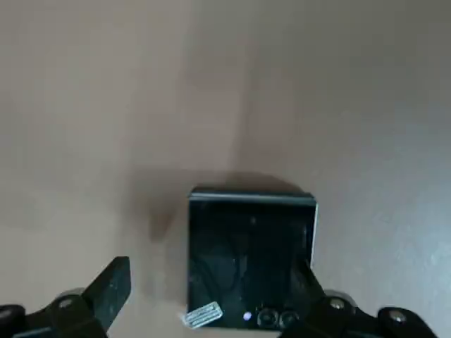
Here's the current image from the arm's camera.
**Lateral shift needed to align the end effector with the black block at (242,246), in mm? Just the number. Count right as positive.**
+17

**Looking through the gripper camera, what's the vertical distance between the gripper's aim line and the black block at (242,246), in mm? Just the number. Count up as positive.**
+11

